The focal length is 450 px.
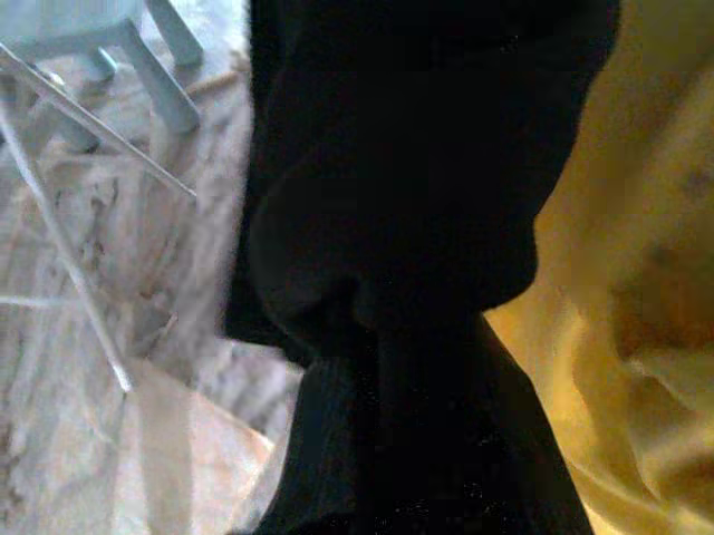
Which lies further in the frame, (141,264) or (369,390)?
(141,264)

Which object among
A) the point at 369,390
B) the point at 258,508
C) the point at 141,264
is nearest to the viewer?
the point at 369,390

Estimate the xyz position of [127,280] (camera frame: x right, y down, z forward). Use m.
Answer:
(-0.478, 0.035, 0.948)

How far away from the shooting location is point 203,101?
1163 mm

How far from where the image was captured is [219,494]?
754 millimetres

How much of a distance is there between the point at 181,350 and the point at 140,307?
13.9cm

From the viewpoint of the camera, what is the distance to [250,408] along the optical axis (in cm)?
80.6

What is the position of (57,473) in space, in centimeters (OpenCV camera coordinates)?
(-53.0, 37.3, 80.5)

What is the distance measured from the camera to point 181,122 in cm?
109.2

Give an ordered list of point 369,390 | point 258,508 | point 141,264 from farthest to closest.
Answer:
point 141,264, point 258,508, point 369,390

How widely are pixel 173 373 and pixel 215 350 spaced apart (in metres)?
0.089

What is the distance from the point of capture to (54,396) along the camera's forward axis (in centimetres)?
86.1

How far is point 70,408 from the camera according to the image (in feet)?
2.781

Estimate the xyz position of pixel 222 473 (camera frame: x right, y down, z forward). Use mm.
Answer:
(-226, 356, 767)

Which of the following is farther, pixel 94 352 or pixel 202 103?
pixel 202 103

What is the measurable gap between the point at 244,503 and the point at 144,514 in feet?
0.575

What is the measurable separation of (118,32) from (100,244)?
436 mm

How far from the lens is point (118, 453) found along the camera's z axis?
2.641ft

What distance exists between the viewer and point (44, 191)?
60.0 cm

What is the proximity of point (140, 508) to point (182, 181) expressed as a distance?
2.213 feet

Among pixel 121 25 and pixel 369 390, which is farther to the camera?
pixel 121 25

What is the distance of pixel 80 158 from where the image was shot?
43.81 inches

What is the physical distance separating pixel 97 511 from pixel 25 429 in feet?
0.721
